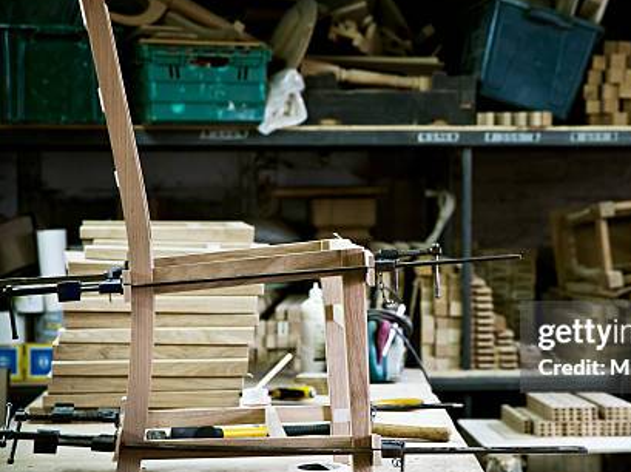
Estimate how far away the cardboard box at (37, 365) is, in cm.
543.0
